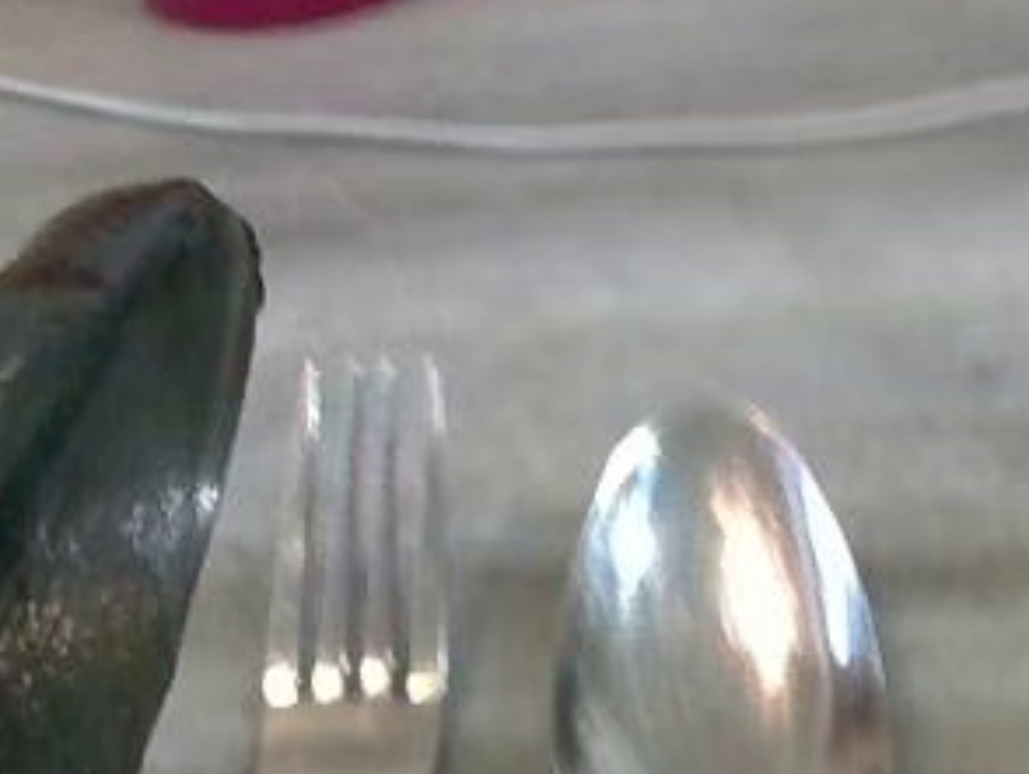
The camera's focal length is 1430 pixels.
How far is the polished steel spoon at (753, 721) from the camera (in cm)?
17.0
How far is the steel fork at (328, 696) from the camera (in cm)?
18.5
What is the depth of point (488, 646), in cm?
18.8
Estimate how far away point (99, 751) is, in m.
0.07
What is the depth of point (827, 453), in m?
0.22
